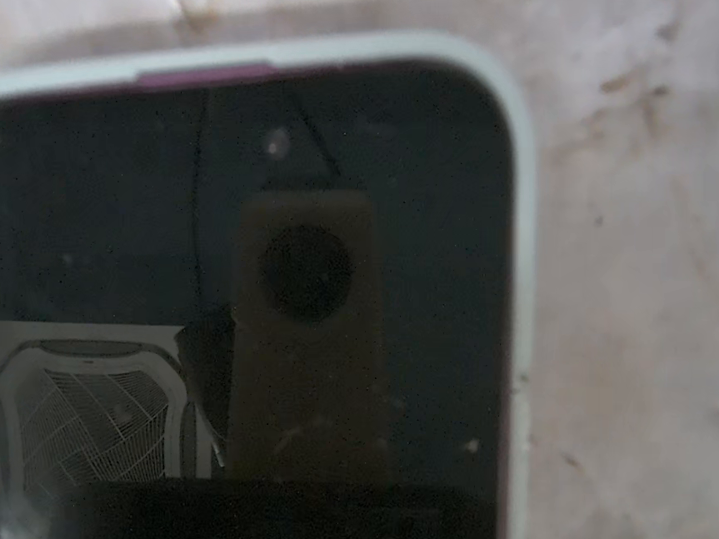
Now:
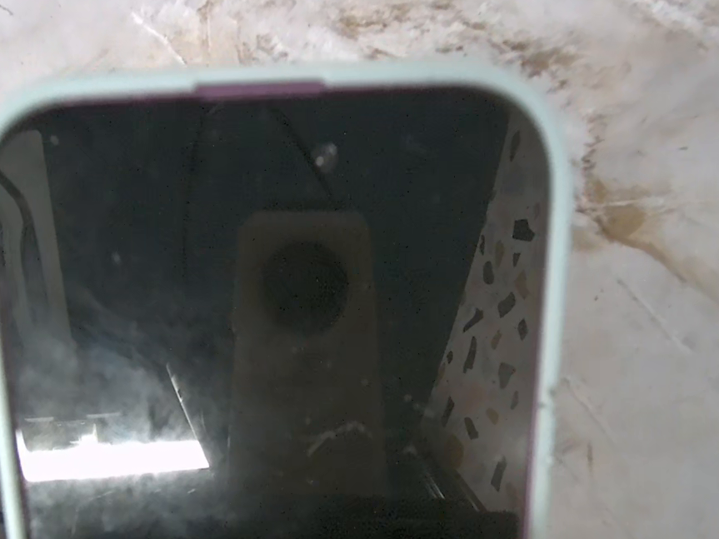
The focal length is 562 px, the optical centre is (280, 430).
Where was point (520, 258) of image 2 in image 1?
moved
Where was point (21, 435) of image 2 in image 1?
moved
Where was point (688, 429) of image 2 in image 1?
out of view
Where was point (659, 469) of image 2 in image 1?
out of view
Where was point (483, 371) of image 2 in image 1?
moved
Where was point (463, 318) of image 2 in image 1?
moved
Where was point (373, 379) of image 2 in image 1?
moved
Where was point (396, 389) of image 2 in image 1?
moved
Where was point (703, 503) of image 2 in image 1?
out of view
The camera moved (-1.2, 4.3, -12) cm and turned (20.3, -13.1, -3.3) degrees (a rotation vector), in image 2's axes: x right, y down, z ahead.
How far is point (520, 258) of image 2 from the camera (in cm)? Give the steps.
Match in image 1: it moved, so can't triangulate
Estimated depth ≈ 7.0 cm
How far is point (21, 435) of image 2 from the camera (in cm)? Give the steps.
Match in image 1: it moved, so can't triangulate
Estimated depth ≈ 7.8 cm
